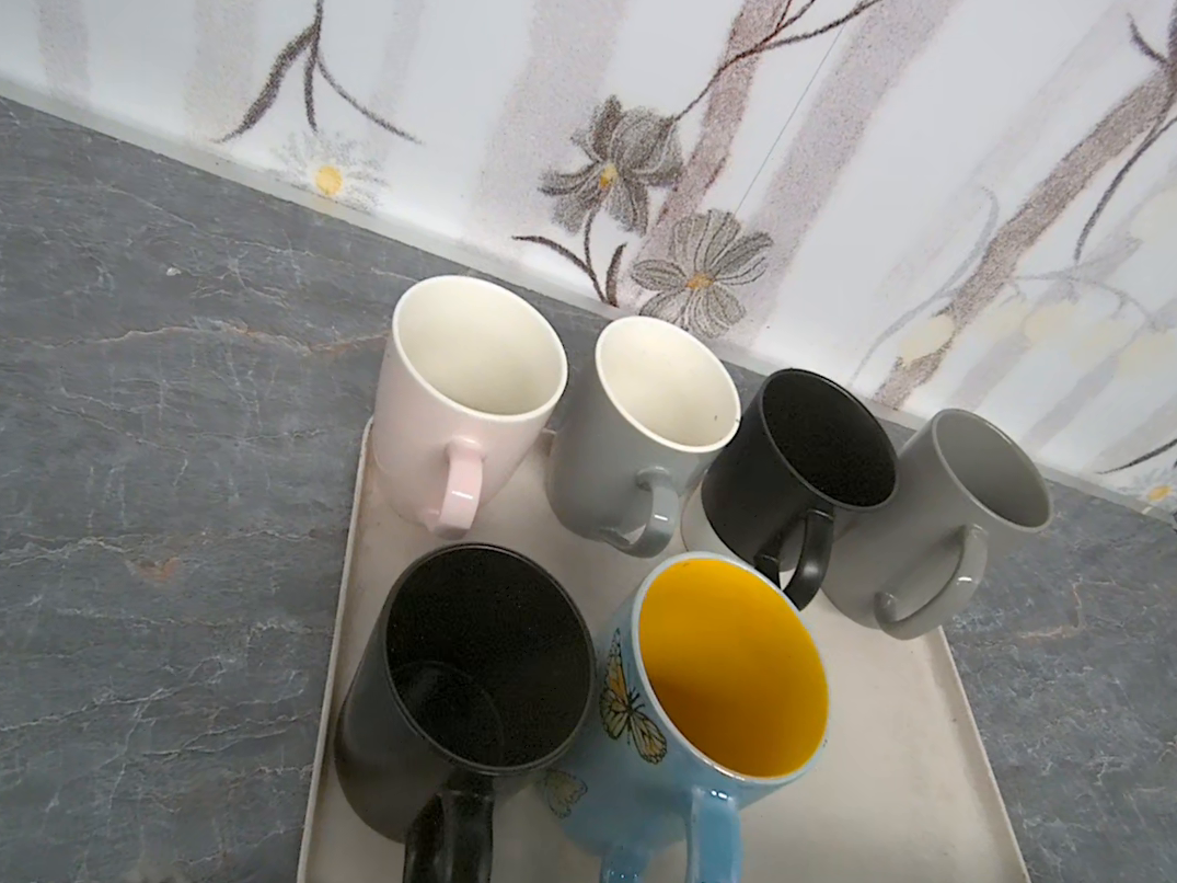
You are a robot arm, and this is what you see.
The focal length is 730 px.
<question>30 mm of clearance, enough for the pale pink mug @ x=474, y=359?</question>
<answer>No.</answer>
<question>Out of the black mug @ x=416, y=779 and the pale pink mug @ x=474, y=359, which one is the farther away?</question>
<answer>pale pink mug</answer>
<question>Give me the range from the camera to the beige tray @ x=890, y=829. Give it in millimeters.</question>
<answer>383</answer>
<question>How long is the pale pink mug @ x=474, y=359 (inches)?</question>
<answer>4.3</answer>
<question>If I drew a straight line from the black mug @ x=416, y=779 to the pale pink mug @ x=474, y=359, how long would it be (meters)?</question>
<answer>0.194</answer>
